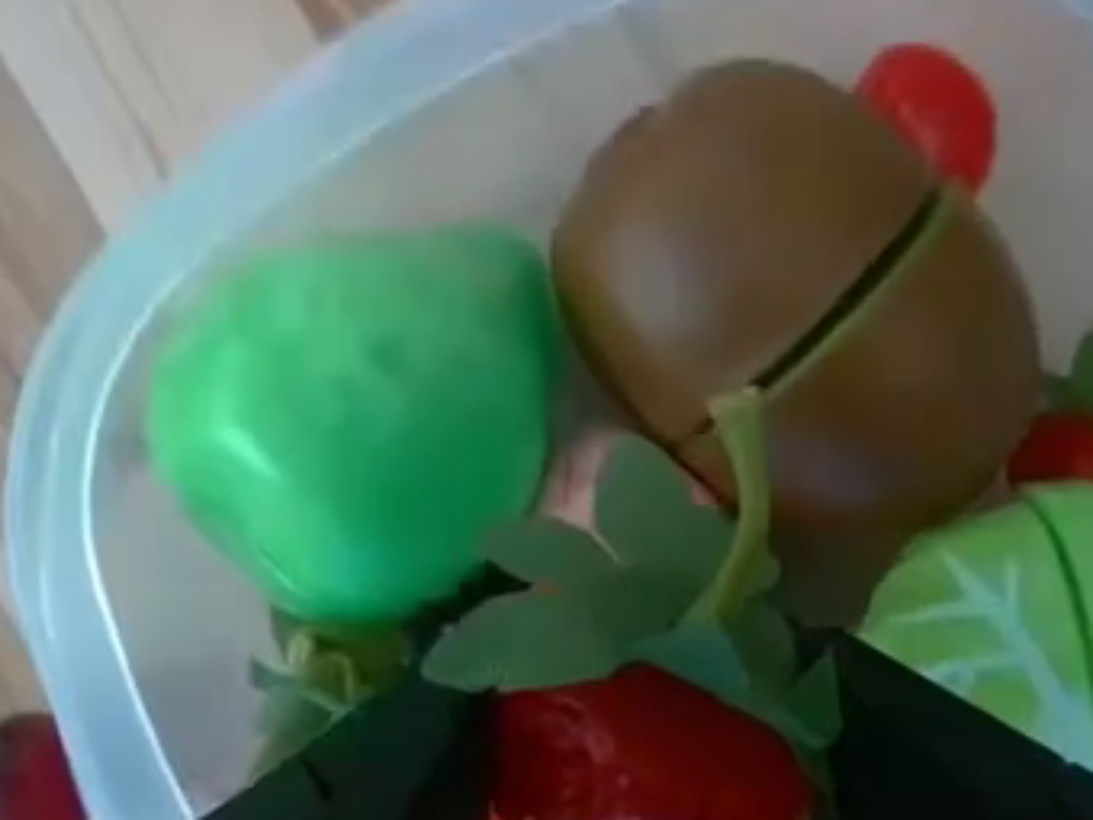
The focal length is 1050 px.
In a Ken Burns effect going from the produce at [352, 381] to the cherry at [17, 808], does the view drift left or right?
left
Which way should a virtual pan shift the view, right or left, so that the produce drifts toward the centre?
left
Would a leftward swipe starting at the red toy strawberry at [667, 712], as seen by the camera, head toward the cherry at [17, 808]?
yes
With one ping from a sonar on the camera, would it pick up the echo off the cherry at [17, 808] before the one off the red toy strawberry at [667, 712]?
no
